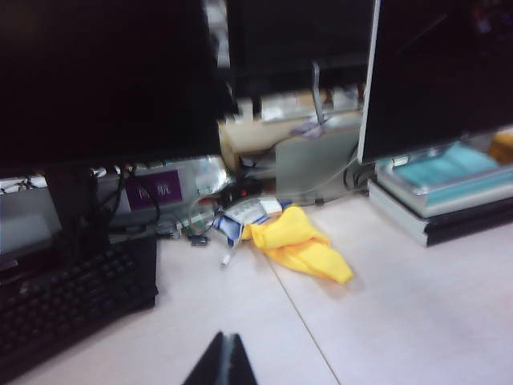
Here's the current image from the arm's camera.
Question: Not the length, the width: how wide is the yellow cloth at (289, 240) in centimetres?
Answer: Roughly 10 cm

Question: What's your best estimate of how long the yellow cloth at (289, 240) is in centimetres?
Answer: Roughly 20 cm

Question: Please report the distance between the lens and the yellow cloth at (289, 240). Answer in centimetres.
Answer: Roughly 73 cm

